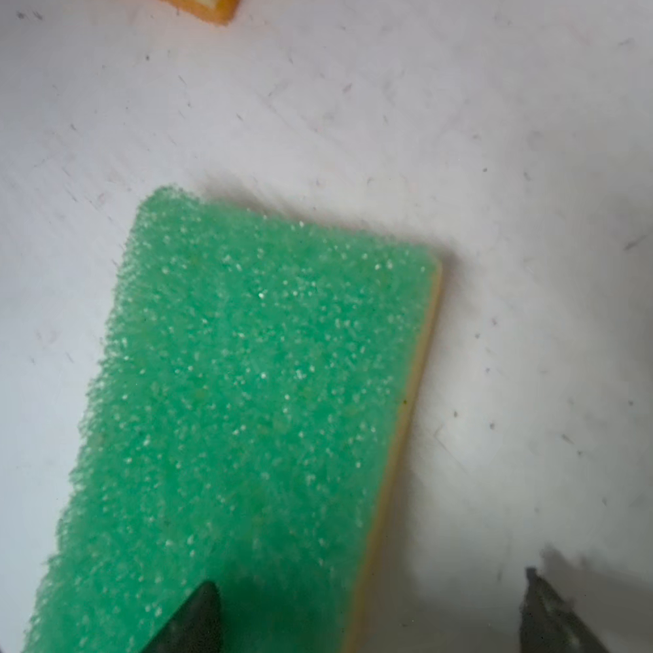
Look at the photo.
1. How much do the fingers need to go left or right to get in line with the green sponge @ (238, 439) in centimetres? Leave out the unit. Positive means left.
2.8
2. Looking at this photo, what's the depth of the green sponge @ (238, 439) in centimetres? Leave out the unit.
9.3
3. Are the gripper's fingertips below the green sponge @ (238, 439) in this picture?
yes
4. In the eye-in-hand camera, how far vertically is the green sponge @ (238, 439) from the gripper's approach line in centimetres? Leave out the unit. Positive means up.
3.0
